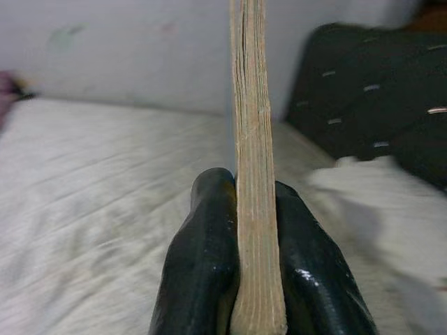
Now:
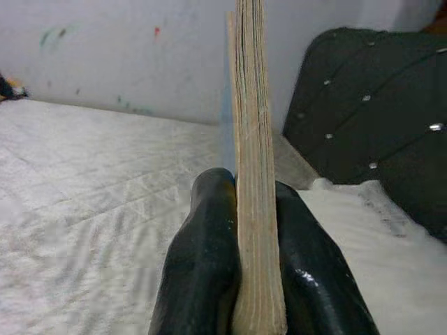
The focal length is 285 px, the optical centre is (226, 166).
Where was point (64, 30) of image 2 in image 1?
[73, 29]
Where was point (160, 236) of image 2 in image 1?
hidden
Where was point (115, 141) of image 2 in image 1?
[142, 137]
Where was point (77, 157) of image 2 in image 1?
[118, 154]
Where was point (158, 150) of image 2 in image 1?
[185, 143]
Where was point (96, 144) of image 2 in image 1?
[127, 141]
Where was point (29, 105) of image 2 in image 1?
[42, 106]
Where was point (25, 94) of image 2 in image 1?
[33, 95]
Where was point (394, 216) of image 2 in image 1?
[412, 183]
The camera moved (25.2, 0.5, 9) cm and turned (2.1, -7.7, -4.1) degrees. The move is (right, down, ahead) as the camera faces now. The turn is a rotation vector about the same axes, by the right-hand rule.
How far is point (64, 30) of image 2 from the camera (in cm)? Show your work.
Match in image 1: (73, 29)
Lens distortion: small
Corrected for the turn = (73, 29) rotated by (-2.1, 7.7, 4.1) degrees = (130, 40)
Shift in x = 130 - 64 = 66 px
Pixels from centre = 130 - 226 = -96 px
Depth = (focal length * move right - pixels from centre * move ahead) / shift = (285 * 25.2 - (-96) * 9) / 66 = (7182 - (-864)) / 66 = 8046 / 66 = 121.9 cm
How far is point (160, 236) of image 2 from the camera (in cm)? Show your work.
Match in image 1: hidden, so can't triangulate
Depth by eye: about 68.2 cm
